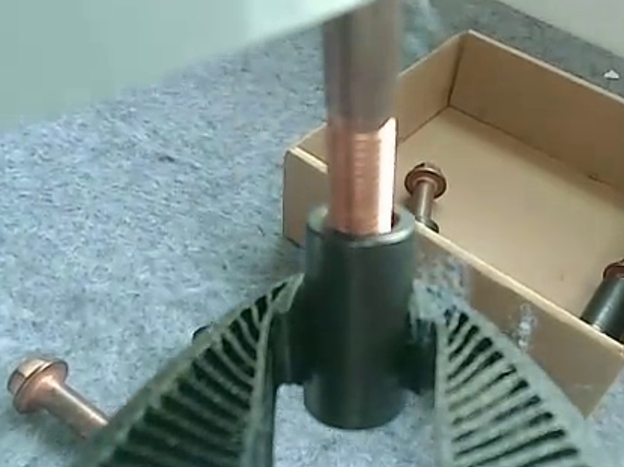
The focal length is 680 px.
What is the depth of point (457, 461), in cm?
8.3
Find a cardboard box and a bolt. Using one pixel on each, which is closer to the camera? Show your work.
Cardboard box: pixel (575, 180), depth: about 37.6 cm
Bolt: pixel (36, 383), depth: about 23.4 cm
Compare the depths: 23.4 < 37.6
Closer: bolt
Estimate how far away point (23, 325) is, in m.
0.27
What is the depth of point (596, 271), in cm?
32.7
